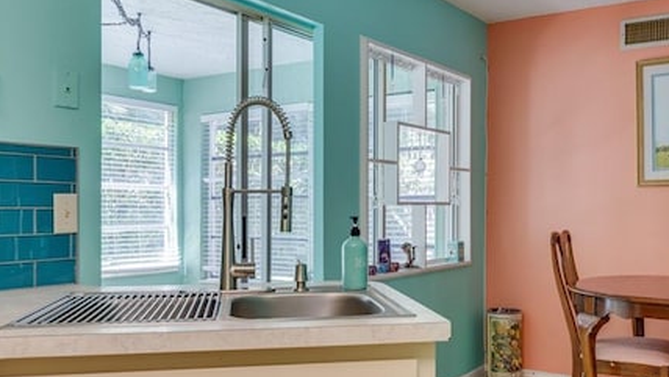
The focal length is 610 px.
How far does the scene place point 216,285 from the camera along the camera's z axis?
80.7 inches

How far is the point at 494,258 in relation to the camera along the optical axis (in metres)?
4.30

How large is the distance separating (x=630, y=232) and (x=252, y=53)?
8.49 ft

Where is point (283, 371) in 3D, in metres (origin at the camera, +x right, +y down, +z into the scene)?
(-0.10, 0.38, 1.28)

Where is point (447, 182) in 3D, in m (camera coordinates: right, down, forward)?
(0.74, -0.04, 3.92)

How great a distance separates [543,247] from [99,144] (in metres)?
3.02

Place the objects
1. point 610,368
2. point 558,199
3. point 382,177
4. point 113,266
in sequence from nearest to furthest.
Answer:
point 610,368, point 382,177, point 558,199, point 113,266

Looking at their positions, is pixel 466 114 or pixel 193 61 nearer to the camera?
pixel 466 114

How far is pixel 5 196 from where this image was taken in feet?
5.99

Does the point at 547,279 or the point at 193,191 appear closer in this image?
the point at 547,279

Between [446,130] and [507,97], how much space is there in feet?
1.99

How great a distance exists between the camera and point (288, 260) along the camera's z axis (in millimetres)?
3228

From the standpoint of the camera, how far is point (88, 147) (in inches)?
80.1

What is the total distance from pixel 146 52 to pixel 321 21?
2119 millimetres

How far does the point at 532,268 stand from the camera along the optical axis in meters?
4.12

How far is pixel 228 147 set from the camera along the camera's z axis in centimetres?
186

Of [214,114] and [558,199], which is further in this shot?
[214,114]

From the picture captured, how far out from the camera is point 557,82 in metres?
4.04

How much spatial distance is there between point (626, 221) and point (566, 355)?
97cm

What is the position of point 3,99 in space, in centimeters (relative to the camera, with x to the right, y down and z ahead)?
(-92, -25, 184)

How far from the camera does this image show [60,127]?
197 centimetres

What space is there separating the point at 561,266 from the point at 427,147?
113 cm

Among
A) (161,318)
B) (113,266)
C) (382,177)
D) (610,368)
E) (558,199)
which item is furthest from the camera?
(113,266)
